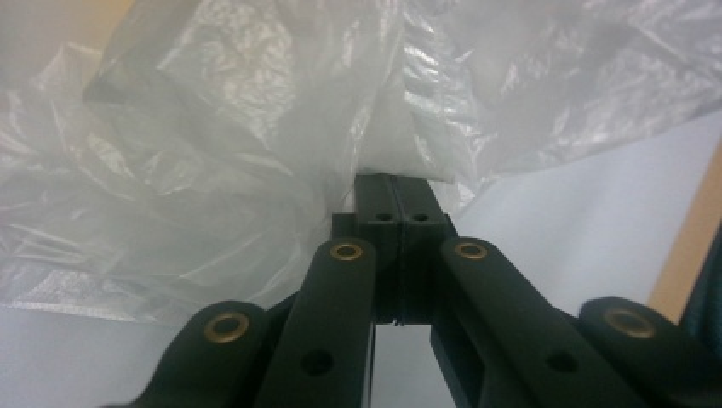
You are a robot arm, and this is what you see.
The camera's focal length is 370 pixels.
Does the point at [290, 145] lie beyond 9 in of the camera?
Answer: no
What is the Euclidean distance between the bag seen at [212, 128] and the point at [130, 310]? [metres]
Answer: approximately 0.057 m
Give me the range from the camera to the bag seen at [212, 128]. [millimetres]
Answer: approximately 114 mm
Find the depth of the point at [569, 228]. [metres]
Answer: approximately 0.148 m
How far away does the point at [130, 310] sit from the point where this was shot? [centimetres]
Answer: approximately 9.8 cm
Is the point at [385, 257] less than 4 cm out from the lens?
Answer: no
